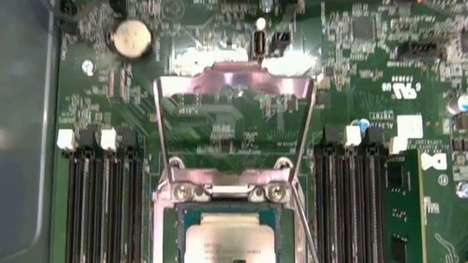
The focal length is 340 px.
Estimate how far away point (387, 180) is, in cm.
16.5
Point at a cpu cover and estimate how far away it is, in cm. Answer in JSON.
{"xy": [234, 78], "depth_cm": 12.5}
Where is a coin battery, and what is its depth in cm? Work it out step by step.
Location: (131, 37)
Edge pixels: (118, 25), (145, 52)
Apparent size = sqrt((145 - 118)^2 + (52 - 25)^2) = 38 px
Real size: about 2.1 cm
Distance = focal length * real size / apparent size = 340 * 2.1 / 38 = 18.8 cm
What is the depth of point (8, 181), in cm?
14.3
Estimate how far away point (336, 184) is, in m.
0.172
